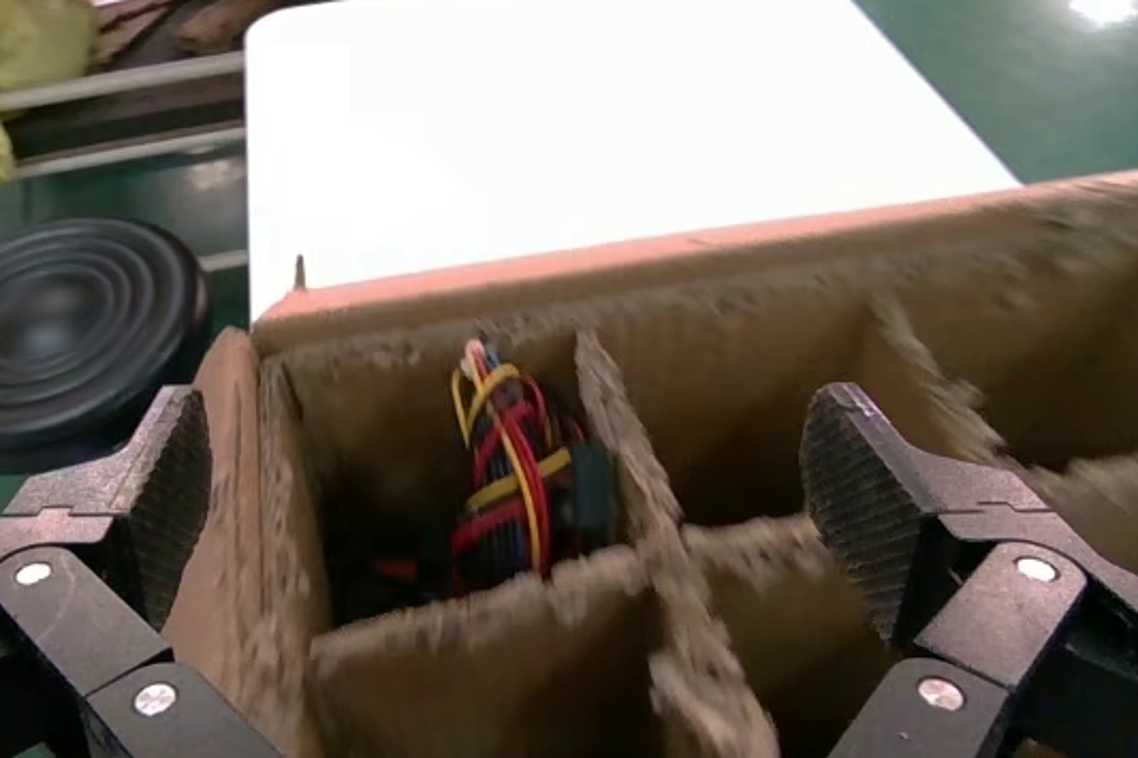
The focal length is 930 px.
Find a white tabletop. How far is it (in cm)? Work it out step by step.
Location: (596, 116)
Edges: (249, 168), (901, 54)
Apparent span = sqrt((901 - 249)^2 + (168 - 54)^2) = 662 px
True span: about 58.9 cm
Distance from the camera = focal length * true span / apparent span = 930 * 58.9 / 662 = 82.7 cm
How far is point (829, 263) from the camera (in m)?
0.28
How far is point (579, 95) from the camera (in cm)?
83.1
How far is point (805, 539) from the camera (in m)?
0.23
